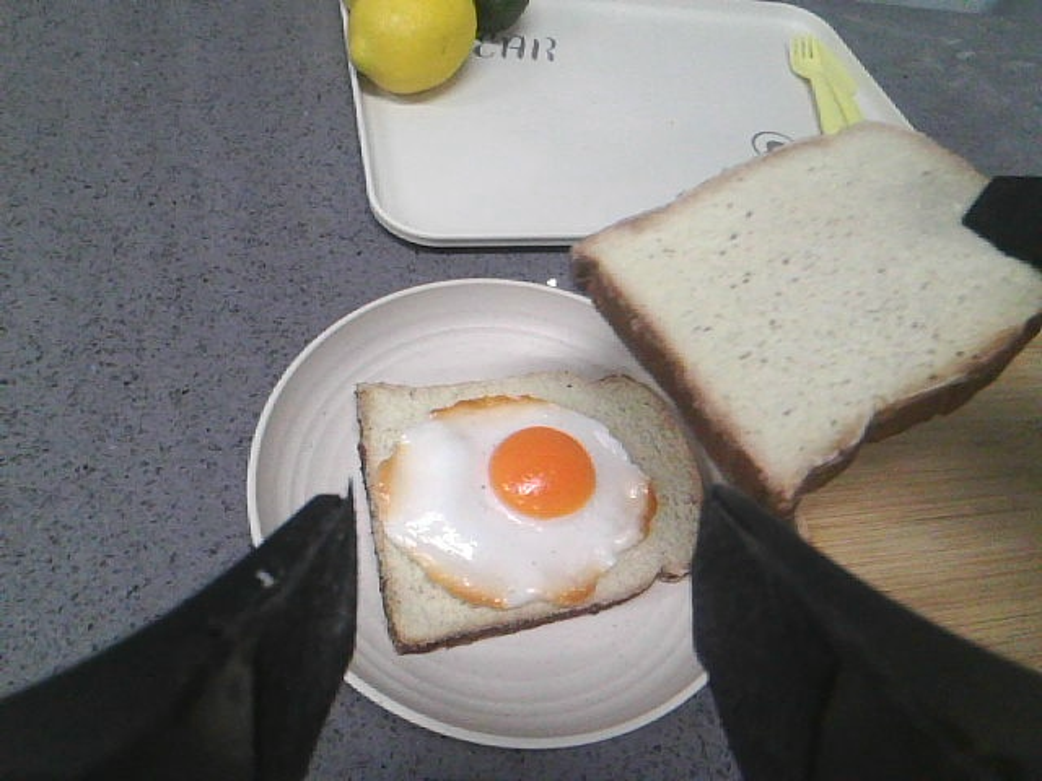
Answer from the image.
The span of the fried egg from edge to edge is 3 inches.
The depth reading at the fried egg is 12 inches.
